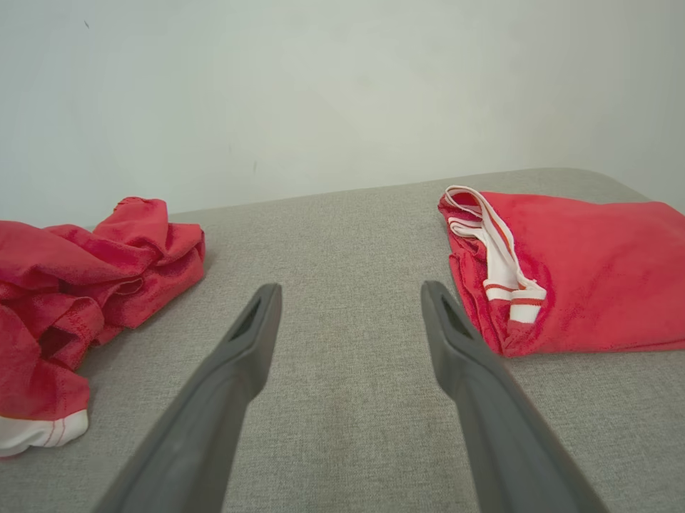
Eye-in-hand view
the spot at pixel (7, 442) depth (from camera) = 17.8 centimetres
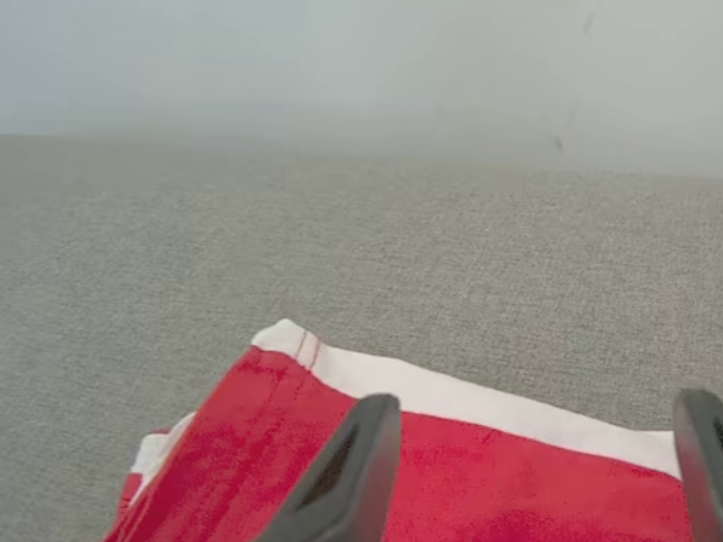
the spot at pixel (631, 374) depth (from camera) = 23.3 centimetres
